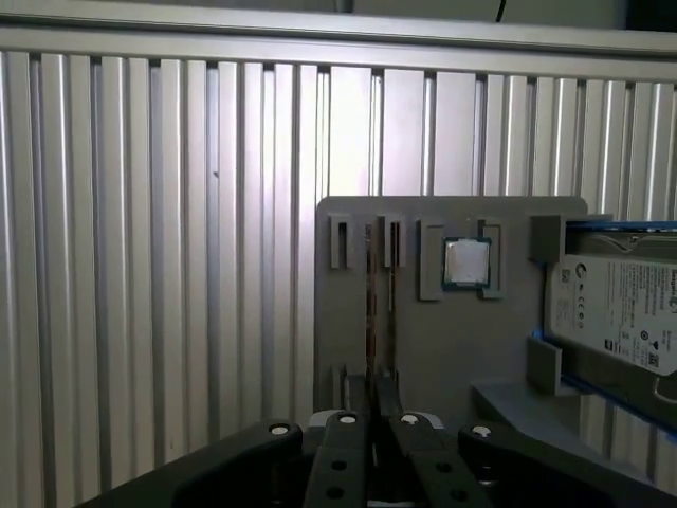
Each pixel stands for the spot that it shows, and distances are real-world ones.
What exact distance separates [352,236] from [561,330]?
0.16 m

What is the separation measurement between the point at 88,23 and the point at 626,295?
1.268ft

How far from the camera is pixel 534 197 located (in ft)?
1.02

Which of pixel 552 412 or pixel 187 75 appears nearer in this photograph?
pixel 187 75

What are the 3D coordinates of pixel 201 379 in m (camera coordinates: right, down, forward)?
(-0.102, 0.089, 0.309)

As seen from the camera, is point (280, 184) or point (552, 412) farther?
point (552, 412)

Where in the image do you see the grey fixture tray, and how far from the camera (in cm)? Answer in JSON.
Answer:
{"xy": [423, 350], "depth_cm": 31.2}

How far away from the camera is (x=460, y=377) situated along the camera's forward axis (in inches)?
12.44

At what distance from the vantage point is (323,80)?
0.991 ft

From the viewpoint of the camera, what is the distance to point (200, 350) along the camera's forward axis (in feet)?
1.01

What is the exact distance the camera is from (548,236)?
0.29m

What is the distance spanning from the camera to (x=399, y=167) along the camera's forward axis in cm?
30.9

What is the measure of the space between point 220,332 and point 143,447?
104mm

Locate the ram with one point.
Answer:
[370,319]

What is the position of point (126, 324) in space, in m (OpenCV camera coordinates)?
(-0.155, 0.048, 0.302)

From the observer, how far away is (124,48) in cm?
28.9

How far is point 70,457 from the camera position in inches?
12.03

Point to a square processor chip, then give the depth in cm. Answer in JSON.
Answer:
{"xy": [465, 261], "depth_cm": 29.8}

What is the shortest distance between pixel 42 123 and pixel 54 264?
0.10 m
